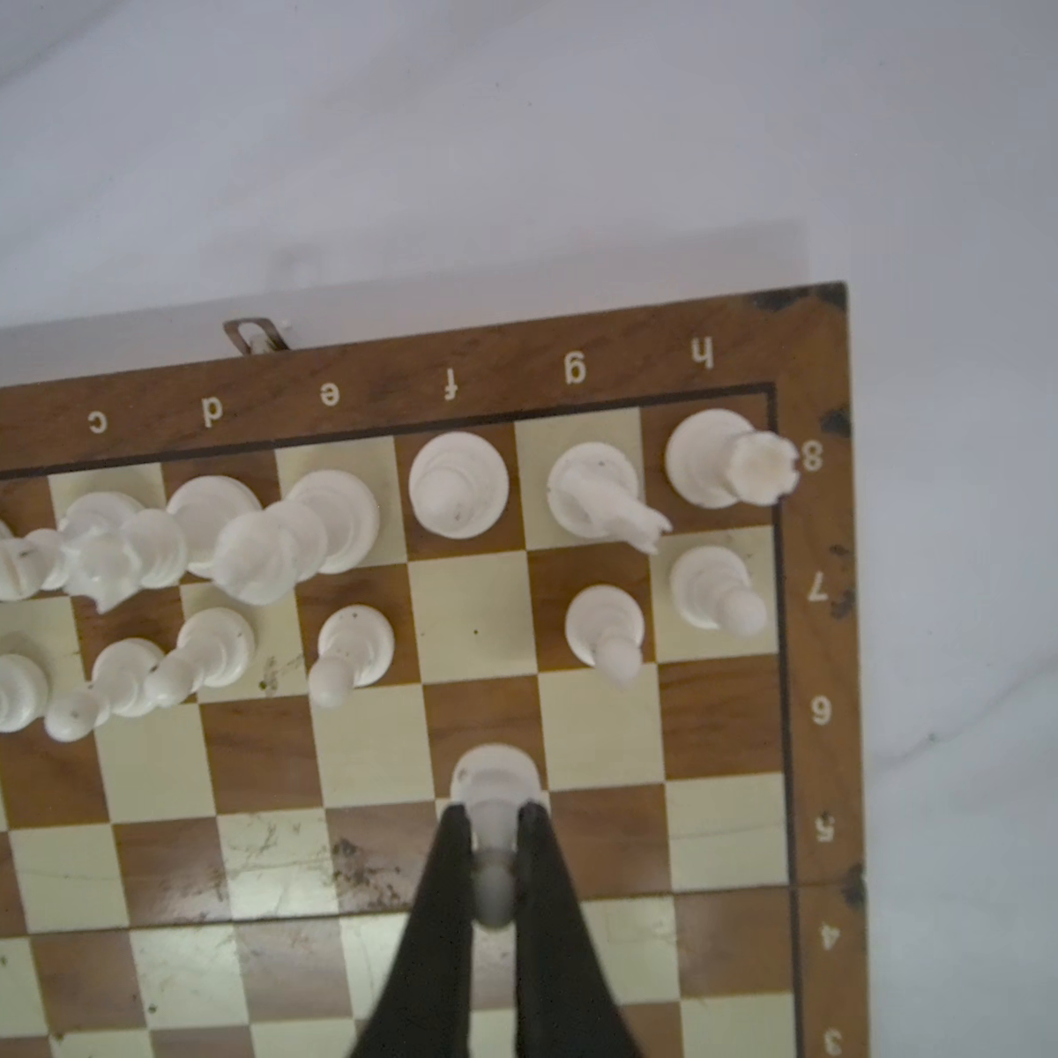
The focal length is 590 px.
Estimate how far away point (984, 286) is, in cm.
12.8
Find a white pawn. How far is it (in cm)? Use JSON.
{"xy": [354, 641], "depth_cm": 11.8}
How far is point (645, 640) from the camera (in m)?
0.126
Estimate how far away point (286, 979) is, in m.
0.140
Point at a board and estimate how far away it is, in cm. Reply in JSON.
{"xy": [143, 890], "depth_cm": 13.9}
